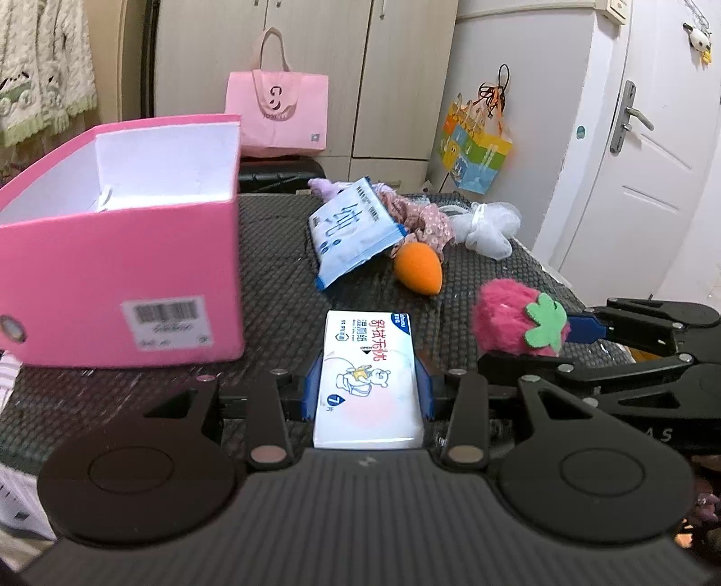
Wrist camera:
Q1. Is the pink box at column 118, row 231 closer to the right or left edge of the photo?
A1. left

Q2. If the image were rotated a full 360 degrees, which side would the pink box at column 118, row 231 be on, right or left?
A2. left

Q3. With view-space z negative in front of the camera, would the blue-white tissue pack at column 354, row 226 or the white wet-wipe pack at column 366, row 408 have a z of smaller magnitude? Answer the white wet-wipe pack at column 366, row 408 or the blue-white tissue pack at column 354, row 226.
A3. the white wet-wipe pack

